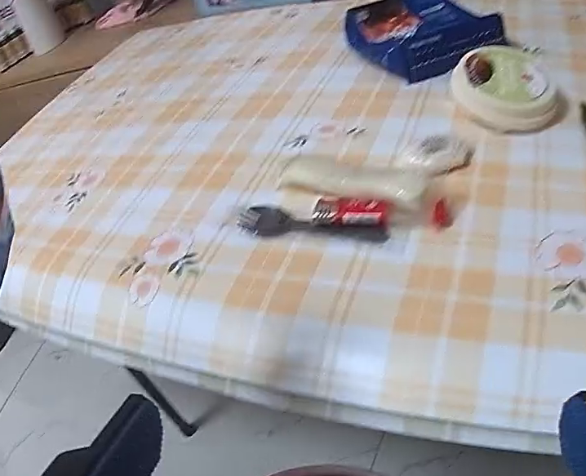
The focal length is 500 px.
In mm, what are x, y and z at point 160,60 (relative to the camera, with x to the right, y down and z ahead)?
(-199, -259, 689)

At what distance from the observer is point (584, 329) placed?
0.224 m

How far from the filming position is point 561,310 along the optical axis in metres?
0.236

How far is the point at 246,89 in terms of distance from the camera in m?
0.523

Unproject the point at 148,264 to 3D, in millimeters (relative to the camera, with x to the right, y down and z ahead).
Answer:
(-105, 18, 352)

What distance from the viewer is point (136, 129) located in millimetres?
527

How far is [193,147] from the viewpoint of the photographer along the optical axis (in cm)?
45.8

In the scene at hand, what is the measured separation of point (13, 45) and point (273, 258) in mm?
1349

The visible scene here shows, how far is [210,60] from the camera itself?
24.67 inches

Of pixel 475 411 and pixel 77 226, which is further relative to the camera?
pixel 77 226

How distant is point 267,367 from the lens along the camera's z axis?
27.6 cm

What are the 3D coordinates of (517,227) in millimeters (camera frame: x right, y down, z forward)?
(137, -7, 288)

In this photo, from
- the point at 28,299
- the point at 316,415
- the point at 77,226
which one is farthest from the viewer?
the point at 77,226

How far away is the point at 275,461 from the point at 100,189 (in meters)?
0.501

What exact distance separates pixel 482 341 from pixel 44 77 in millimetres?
1184

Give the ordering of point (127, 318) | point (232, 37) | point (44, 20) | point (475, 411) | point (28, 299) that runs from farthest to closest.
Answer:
1. point (44, 20)
2. point (232, 37)
3. point (28, 299)
4. point (127, 318)
5. point (475, 411)

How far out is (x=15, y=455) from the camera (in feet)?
2.799

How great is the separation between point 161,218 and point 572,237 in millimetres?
297

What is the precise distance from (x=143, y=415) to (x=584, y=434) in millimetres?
96

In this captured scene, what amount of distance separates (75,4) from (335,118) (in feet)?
3.961

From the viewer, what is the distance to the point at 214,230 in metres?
0.361

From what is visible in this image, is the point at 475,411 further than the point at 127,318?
No

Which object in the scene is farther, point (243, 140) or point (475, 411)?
point (243, 140)
